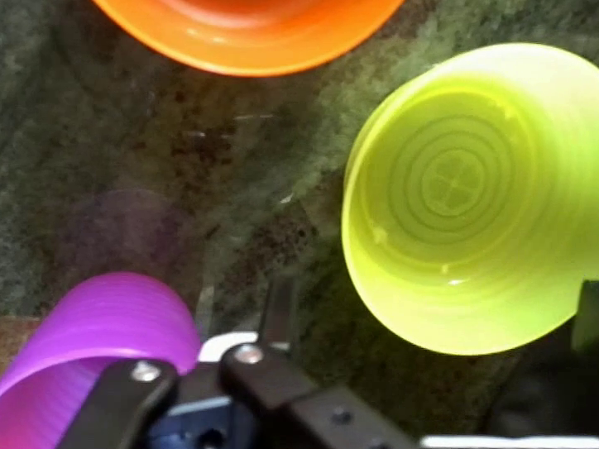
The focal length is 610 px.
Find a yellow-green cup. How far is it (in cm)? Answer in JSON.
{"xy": [497, 167], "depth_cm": 26.7}
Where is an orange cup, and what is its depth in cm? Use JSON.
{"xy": [251, 10], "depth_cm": 21.9}
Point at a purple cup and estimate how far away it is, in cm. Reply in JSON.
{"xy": [118, 318], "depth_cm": 19.3}
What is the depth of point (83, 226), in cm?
23.8
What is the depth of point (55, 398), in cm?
23.0
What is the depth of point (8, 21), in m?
0.207
